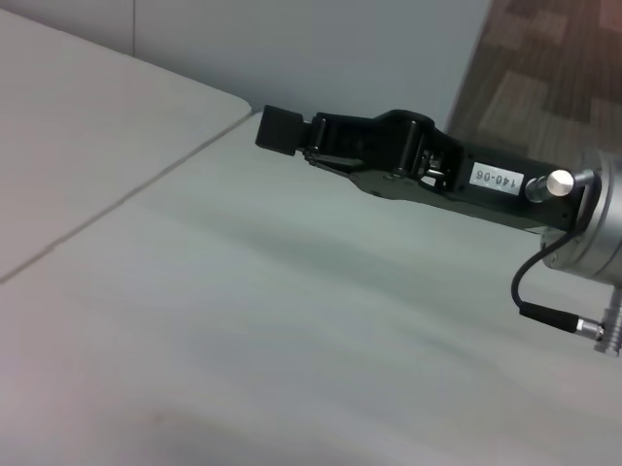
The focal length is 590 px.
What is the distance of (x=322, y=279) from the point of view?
0.43m

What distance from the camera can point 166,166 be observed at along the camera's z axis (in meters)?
0.52

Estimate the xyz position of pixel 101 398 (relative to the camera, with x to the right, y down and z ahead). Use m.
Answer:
(-0.109, 0.088, 0.323)

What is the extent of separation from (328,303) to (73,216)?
0.20 m

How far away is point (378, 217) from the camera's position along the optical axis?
0.51 m

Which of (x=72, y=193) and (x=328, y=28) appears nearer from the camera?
(x=72, y=193)

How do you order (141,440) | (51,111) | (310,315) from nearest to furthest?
1. (141,440)
2. (310,315)
3. (51,111)

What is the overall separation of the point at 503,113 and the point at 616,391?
202.8cm

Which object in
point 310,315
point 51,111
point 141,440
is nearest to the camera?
point 141,440

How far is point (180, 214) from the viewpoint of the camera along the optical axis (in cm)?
46.4

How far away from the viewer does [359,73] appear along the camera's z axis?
1.971 feet

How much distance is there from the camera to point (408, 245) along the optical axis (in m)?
0.48

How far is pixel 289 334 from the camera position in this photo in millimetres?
382

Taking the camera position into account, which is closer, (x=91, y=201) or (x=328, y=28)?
(x=91, y=201)

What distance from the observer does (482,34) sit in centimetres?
54.0

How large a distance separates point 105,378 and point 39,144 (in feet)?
0.86

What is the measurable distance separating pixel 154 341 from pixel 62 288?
0.241 feet

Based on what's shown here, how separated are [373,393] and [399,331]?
0.06 m

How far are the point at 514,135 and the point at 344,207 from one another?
179.8 cm

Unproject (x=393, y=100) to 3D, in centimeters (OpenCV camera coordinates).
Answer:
(9.1, -13.8, 60.3)

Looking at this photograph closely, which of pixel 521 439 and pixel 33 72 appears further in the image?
pixel 33 72

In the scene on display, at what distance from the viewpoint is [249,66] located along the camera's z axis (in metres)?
0.65

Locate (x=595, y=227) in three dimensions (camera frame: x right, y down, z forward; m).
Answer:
(0.120, -0.003, 0.247)
